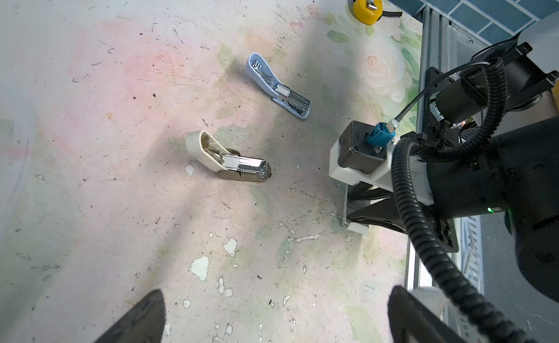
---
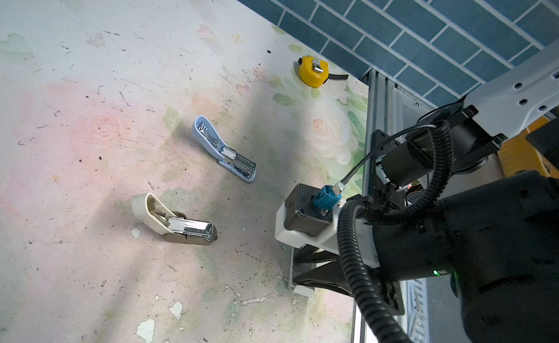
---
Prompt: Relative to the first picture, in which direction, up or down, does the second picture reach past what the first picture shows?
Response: Up.

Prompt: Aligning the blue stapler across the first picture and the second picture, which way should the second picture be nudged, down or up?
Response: Up.

